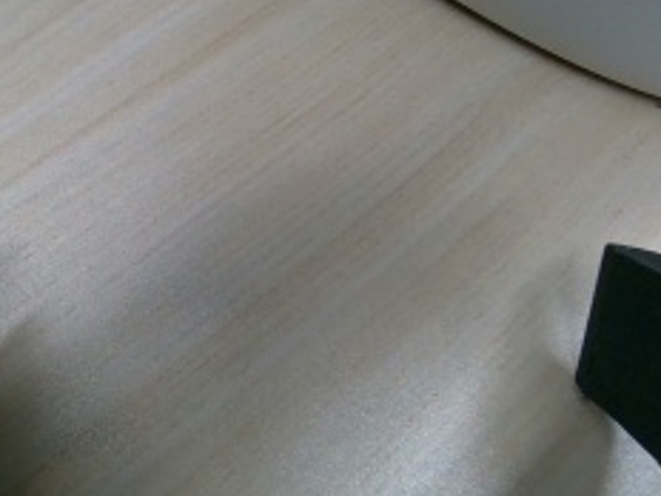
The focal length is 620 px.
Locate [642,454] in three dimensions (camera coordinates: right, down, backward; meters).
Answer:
(0.046, 0.031, -0.103)

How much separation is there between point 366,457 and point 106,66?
0.287 feet

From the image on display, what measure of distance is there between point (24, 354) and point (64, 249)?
0.02m

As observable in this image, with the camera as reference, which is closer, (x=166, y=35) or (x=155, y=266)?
(x=155, y=266)

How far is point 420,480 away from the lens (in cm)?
9.7

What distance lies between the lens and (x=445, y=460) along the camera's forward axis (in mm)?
99

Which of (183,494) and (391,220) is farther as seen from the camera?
(391,220)

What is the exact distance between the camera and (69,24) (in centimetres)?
12.2

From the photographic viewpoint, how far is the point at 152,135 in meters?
0.11

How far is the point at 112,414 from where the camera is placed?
9.3cm

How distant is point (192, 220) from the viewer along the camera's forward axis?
4.25 inches

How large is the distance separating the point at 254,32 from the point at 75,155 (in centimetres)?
4.6

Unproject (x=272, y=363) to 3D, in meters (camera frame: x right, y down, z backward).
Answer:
(-0.010, 0.019, -0.100)

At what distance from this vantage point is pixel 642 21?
0.12m

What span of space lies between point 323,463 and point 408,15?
0.09 meters

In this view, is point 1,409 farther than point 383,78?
No

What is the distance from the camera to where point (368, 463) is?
9.6 cm

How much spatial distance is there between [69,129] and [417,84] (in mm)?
70

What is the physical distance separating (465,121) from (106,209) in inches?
2.79

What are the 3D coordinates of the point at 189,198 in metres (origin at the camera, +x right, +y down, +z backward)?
(-0.026, -0.009, -0.110)

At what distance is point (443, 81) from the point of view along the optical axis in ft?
0.42
